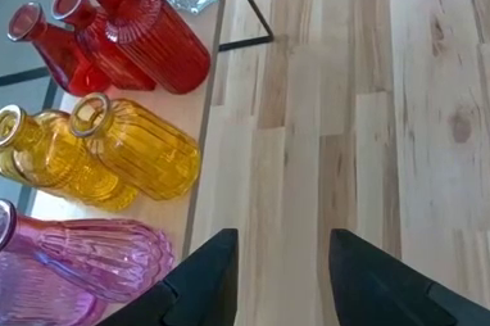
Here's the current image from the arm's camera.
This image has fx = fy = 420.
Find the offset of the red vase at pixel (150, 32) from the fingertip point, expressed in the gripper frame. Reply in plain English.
Estimate: 0.094 metres to the left, 0.049 metres up and 0.265 metres forward.

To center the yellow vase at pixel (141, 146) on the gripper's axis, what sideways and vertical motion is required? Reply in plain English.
The in-plane displacement from the gripper axis to the yellow vase at pixel (141, 146) amounts to 0.093 metres to the left and 0.031 metres down.

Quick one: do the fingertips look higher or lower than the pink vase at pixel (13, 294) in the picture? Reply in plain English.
In the picture, the fingertips appear higher than the pink vase at pixel (13, 294).

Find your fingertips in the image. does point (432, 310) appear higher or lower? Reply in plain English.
In the image, point (432, 310) appears lower than the fingertips.

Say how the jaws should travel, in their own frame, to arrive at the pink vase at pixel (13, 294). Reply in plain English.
In the end effector's own frame, reaching the pink vase at pixel (13, 294) takes a move of 0.179 metres to the left, 0.124 metres down and 0.149 metres forward.

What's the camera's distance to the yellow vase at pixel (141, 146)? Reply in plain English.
The depth is 0.311 metres.

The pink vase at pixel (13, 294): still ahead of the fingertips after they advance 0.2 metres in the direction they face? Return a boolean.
False

